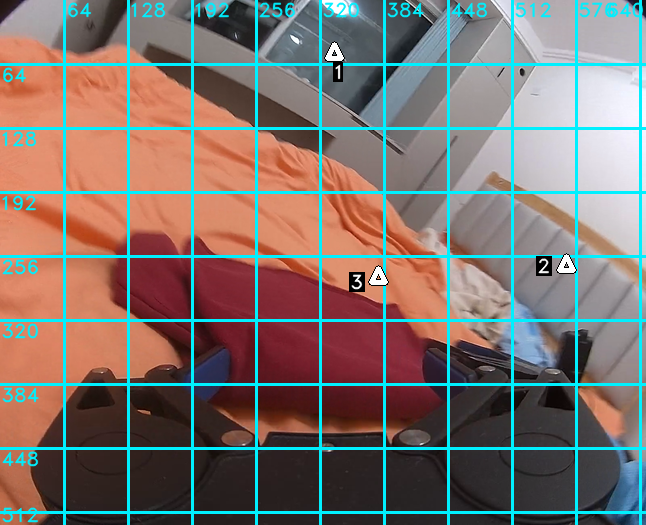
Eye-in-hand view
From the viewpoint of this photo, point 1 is 2.2 m away.
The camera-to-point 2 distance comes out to 1.1 m.
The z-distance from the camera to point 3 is 0.7 m.
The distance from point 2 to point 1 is 2.5 m.
